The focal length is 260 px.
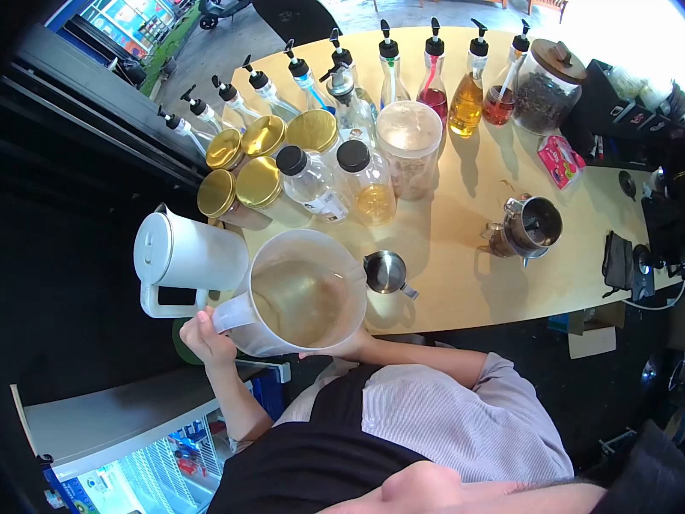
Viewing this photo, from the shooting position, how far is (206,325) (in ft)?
0.88

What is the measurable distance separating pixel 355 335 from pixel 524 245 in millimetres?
303

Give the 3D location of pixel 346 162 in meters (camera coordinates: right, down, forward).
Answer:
(0.004, -0.117, 0.314)

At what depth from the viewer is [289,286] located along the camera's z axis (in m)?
0.46

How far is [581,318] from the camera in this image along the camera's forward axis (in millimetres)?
864

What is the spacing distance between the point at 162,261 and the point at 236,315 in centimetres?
21.3

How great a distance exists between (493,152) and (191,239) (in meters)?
0.64

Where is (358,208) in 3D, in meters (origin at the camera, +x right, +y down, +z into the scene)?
(0.032, -0.097, 0.517)

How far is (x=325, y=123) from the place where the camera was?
388 mm

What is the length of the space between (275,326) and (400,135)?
1.289 feet

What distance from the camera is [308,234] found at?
1.142 ft

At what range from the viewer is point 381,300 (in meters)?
0.51

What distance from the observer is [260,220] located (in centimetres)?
54.7

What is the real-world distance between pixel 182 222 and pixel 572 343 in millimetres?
1607

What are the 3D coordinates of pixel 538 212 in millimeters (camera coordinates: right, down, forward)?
(310, -74, 328)

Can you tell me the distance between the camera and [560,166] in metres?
0.39

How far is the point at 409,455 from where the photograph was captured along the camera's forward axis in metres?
0.18

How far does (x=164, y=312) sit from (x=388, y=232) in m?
0.46
